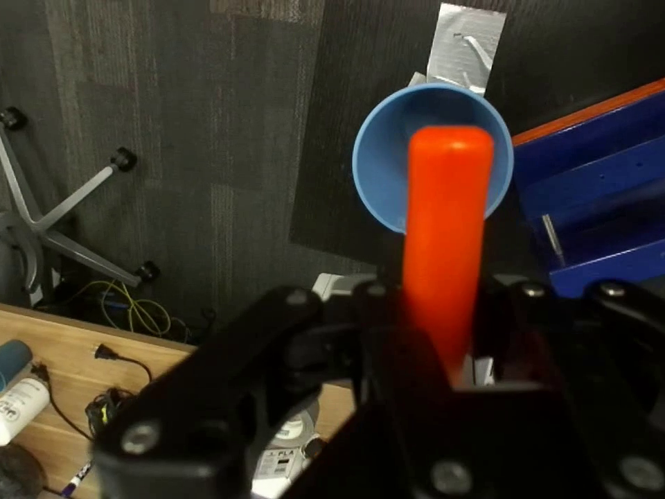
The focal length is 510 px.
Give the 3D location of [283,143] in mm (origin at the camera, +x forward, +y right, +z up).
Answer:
(1366, -132, 288)

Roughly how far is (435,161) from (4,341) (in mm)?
1187

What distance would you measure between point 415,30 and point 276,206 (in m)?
1.111

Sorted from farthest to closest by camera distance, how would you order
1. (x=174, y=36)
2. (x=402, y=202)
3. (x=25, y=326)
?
(x=174, y=36), (x=25, y=326), (x=402, y=202)

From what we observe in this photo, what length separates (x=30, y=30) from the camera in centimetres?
143.2

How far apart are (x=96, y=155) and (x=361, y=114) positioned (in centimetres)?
138.4

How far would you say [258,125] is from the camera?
1370 mm

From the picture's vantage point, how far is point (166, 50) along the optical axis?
135.0 cm

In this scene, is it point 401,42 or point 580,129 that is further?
point 401,42

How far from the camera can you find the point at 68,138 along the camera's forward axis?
5.115ft

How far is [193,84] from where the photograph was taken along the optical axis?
1370 mm

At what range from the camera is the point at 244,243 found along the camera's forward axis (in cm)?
155.5

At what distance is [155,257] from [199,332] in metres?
0.306

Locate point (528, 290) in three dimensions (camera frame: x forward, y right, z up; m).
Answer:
(0.130, 0.050, -0.011)

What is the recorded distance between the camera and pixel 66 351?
100.8 centimetres

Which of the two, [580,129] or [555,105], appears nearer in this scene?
[580,129]

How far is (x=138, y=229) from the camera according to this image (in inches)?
64.37

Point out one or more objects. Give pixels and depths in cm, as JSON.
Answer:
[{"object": "handle", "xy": [449, 228], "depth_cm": 13.0}, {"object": "cup", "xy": [384, 166], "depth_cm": 33.2}]
